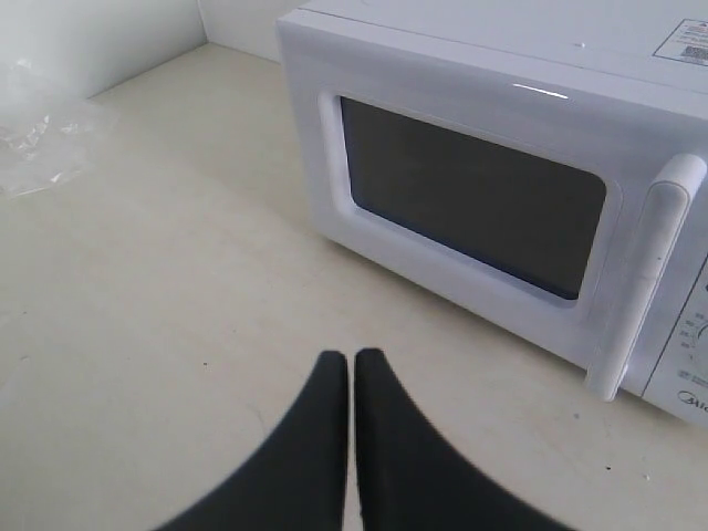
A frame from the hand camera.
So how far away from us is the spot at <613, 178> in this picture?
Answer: 336 millimeters
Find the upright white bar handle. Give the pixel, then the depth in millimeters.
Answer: <647, 278>, 320 millimeters
